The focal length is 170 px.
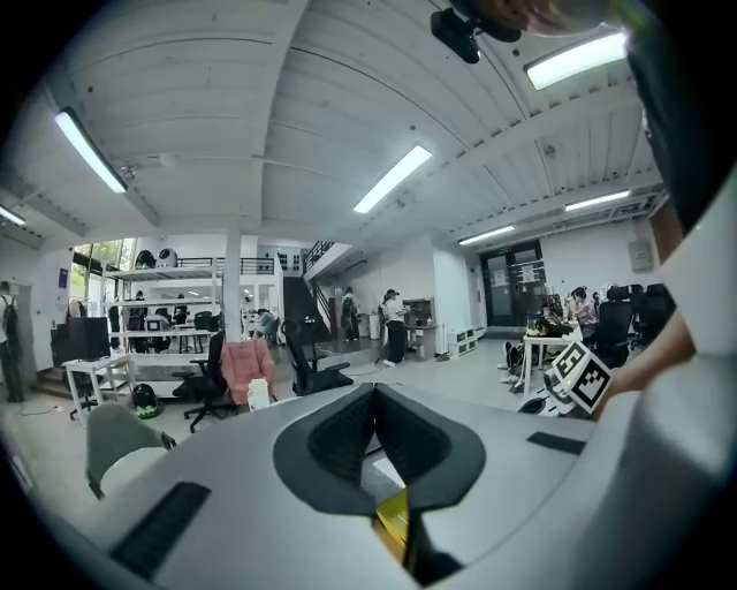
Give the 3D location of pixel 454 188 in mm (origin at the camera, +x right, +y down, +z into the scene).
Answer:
(1253, -1638, 2244)

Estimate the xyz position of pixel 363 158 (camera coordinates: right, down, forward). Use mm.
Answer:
(-93, -1579, 1684)

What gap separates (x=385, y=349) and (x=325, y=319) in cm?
228.4

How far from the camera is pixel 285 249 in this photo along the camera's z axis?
227.59 inches

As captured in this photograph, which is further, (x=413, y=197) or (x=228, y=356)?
(x=413, y=197)

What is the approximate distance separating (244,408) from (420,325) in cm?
349.7

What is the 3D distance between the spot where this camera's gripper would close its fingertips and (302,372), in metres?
1.77

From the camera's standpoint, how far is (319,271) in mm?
5008

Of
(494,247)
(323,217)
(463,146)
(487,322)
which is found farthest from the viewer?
(487,322)

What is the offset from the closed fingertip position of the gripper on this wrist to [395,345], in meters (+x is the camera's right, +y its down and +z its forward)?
(0.489, 0.953, 3.382)

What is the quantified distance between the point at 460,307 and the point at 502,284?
190.1 centimetres

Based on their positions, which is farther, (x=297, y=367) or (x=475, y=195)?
(x=475, y=195)

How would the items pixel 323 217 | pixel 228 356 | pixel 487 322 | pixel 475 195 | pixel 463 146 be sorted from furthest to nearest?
pixel 487 322, pixel 323 217, pixel 475 195, pixel 228 356, pixel 463 146

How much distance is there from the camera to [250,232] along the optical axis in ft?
8.50

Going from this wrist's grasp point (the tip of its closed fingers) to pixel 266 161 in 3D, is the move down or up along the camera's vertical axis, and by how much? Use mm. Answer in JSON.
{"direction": "up", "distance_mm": 1347}

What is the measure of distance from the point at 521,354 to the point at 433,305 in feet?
6.20

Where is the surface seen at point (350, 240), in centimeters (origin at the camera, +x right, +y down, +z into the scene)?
(-43.6, -118.2, 354.3)

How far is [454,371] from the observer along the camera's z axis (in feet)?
8.82

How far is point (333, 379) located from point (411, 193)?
272.1 cm

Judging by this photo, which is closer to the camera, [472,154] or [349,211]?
[472,154]

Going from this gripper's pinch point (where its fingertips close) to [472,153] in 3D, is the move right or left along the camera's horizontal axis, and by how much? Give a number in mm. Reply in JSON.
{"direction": "right", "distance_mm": 1155}

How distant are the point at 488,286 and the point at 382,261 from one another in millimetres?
3373

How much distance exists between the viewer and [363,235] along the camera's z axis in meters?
3.54

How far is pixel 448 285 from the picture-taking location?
3771 millimetres

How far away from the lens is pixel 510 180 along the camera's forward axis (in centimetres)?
187.8

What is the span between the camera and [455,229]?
3768mm

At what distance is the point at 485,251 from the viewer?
15.641ft
